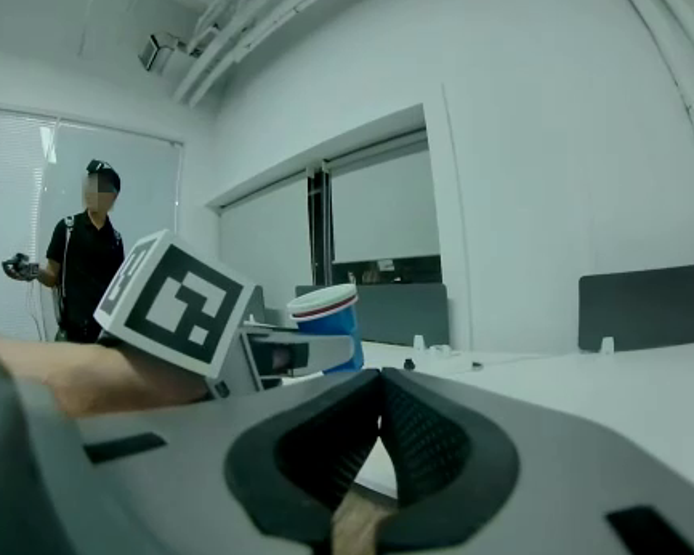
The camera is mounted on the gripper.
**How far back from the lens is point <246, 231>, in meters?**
1.93 meters.

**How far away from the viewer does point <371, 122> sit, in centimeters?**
101 centimeters.

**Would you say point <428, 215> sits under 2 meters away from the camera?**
Yep.

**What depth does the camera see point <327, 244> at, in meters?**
1.45 meters.

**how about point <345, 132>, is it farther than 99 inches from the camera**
Nope.

